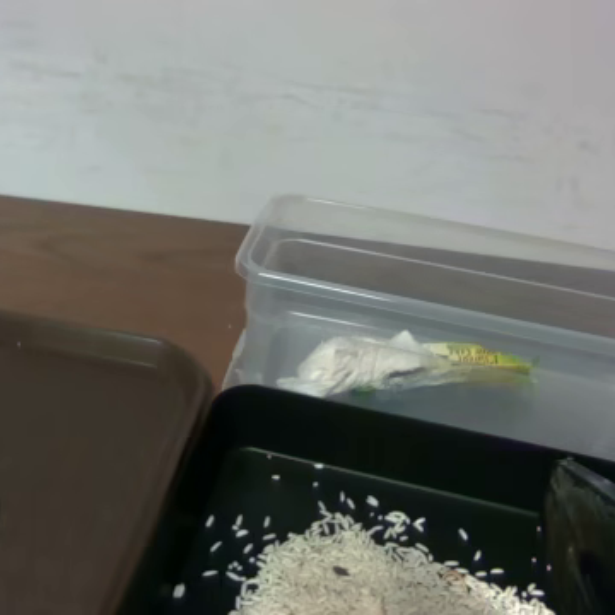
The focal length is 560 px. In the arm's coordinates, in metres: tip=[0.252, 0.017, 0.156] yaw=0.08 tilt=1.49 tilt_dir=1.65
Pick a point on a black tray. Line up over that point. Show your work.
Black tray: at (458, 477)
Going straight down, the gripper lands: below the picture
Offset right in the picture: about 0.118 m
Offset up in the picture: about 0.157 m
Picture right, in the arm's axes = (cos(yaw), sin(yaw)) = (cos(0.08), sin(0.08)) = (0.997, 0.080)
Picture up, in the arm's axes = (-sin(yaw), cos(yaw)) = (-0.080, 0.997)
Move = offset right * picture right + offset up * picture up = 0.118 * (0.997, 0.080) + 0.157 * (-0.080, 0.997) = (0.105, 0.166) m
New position = tip + move = (0.252, 0.017) + (0.105, 0.166) = (0.357, 0.183) m
Length of the move = sqrt(0.105^2 + 0.166^2) = 0.196 m
Lined up to begin with (within 0.02 m)? 0.196 >= 0.02, so no
